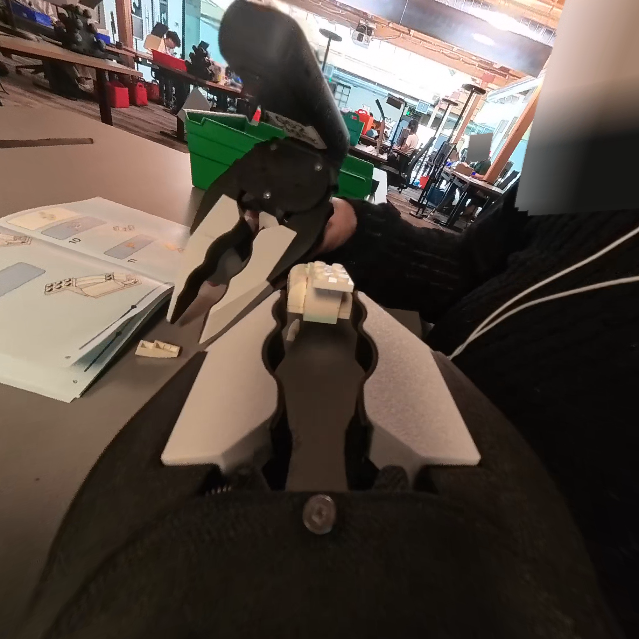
Along the camera's viewing axis, the surface at column 151, row 154 is 53.6 cm out.
Along the camera's viewing axis, the surface at column 148, row 133 is 349.3 cm out.
Along the camera's viewing axis, the surface at column 178, row 199 is 41.4 cm out.
Along the camera's viewing axis, the surface at column 565, row 310 is 17.2 cm out.
Along the camera's viewing axis, the surface at column 47, row 157 is 39.5 cm out.
Along the camera's viewing axis, the surface at column 191, row 183 is 48.1 cm out.
The camera is separated from the surface at column 139, row 32 by 469.1 cm.
